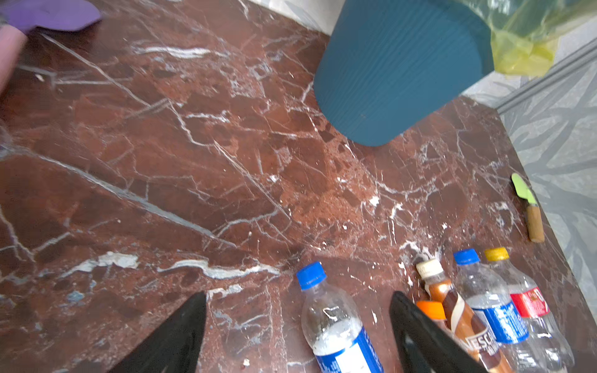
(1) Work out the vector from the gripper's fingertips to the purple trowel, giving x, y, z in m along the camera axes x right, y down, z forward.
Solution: [-0.284, -0.238, 0.151]
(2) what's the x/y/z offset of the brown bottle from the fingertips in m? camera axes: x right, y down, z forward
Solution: [0.215, 0.115, 0.173]
